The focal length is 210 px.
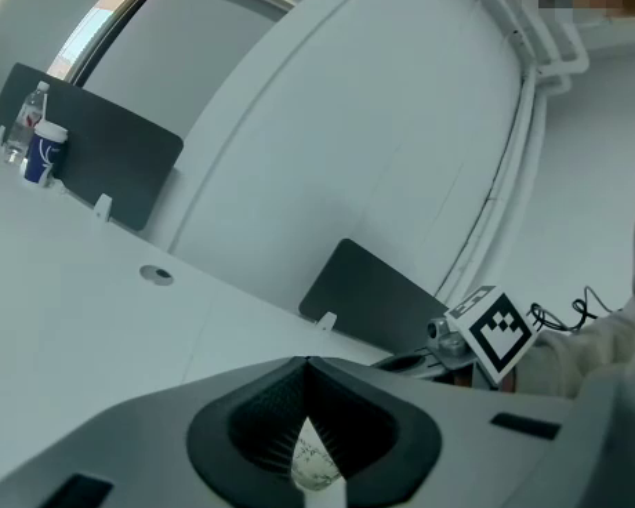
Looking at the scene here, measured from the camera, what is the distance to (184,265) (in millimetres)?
432

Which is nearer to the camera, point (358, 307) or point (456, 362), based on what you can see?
point (456, 362)

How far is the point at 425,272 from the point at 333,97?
72.0 cm

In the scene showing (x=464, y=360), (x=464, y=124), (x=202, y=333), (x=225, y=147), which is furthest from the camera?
(x=464, y=124)

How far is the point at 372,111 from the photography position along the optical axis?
0.583 m

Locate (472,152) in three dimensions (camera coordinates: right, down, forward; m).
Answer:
(0.686, -0.447, 0.757)

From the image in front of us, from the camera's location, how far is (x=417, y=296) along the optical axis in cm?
64.4

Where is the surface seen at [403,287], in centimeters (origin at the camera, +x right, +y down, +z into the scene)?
(26.7, 10.3, 61.8)

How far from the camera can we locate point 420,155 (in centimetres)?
67.4

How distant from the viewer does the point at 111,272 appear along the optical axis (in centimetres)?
24.5

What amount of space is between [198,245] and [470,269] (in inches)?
39.38

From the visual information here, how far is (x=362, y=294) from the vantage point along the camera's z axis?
1.897ft

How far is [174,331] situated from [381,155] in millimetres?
705

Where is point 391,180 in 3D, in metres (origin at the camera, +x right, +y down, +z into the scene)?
(0.247, -0.246, 0.659)

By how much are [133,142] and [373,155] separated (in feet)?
2.131

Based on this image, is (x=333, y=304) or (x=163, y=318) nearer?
(x=163, y=318)

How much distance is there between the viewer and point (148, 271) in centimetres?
31.8

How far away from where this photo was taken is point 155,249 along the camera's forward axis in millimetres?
407

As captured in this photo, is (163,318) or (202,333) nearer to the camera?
(163,318)

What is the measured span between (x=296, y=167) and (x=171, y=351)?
517mm

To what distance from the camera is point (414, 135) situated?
2.133 ft

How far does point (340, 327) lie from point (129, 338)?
51.2 cm

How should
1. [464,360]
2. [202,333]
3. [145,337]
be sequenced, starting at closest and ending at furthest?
[464,360] → [145,337] → [202,333]
